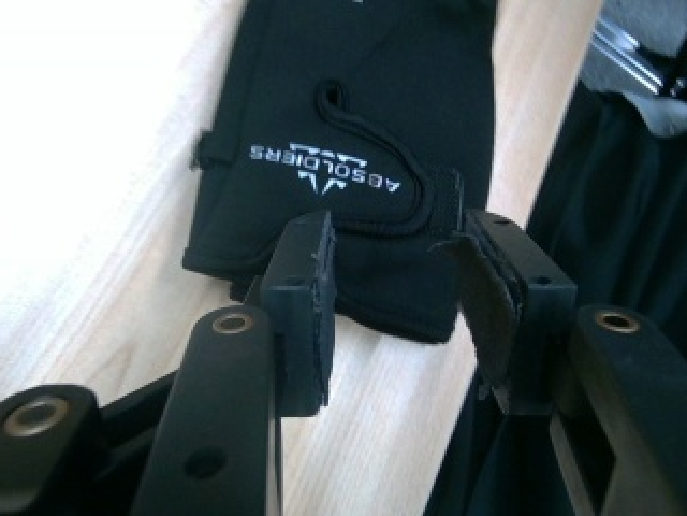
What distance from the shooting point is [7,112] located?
16.4 centimetres

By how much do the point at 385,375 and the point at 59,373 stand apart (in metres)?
0.113

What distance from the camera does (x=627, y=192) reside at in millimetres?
251

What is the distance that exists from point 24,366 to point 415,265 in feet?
0.440

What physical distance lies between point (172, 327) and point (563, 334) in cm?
13.2

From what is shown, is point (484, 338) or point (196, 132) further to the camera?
point (196, 132)

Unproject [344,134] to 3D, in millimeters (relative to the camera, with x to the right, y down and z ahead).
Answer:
(1, -45, 172)

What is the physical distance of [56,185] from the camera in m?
0.165

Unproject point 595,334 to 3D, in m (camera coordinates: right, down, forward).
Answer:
(0.038, 0.011, 0.068)

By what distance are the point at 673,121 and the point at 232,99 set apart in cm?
29.8

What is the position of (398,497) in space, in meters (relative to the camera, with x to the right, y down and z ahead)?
(0.021, 0.092, 0.177)

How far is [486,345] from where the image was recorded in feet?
0.306

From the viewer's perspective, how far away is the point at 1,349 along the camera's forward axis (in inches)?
5.99

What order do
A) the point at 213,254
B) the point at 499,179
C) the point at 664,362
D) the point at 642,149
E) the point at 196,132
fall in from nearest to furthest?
the point at 664,362
the point at 213,254
the point at 196,132
the point at 499,179
the point at 642,149

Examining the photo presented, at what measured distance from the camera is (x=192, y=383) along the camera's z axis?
0.211 feet

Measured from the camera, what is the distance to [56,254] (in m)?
0.161

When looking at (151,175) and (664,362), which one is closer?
(664,362)

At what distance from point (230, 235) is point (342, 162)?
4.7 cm

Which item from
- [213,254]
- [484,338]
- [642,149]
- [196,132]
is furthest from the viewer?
[642,149]

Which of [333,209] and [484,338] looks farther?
[333,209]

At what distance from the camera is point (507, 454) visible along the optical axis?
9.19 inches

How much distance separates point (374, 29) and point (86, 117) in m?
0.115

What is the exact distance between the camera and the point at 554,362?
7.9 centimetres
